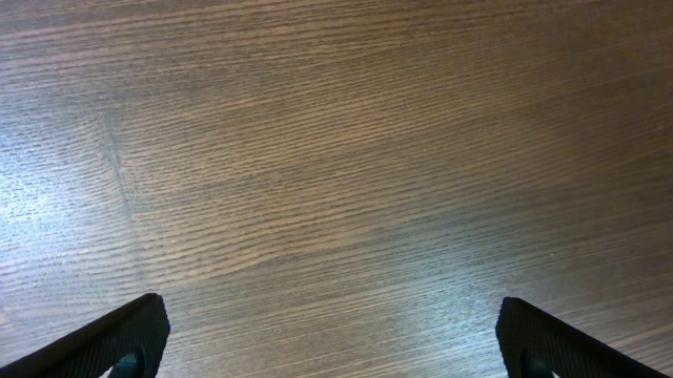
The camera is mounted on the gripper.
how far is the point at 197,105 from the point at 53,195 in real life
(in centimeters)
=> ~8.9 centimeters.
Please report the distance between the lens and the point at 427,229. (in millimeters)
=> ~209 millimeters.
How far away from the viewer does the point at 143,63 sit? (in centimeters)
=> ~17.9 centimeters.
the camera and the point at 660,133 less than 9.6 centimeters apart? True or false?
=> False.
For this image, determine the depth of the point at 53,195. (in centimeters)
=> ~17.9 centimeters.
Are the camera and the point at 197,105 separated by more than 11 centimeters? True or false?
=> True.
